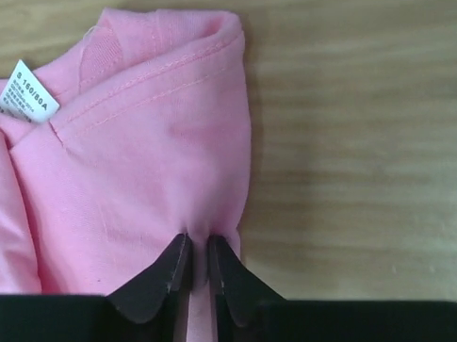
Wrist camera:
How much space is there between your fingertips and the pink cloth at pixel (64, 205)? ~69 mm
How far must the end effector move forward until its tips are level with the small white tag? ~61 mm
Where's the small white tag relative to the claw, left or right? left
